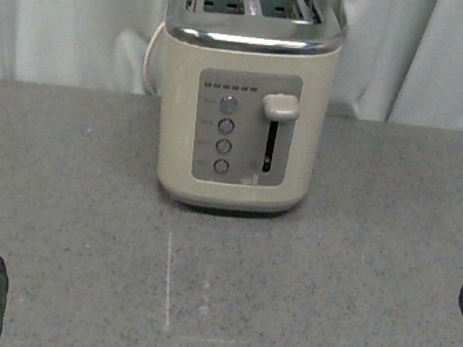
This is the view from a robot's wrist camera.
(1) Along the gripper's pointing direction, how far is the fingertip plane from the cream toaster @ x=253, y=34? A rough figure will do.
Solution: About 36 cm along the axis.
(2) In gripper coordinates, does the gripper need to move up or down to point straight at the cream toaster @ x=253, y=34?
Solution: Move down.
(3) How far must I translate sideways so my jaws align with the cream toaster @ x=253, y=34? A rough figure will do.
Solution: Estimate: 5 cm right.
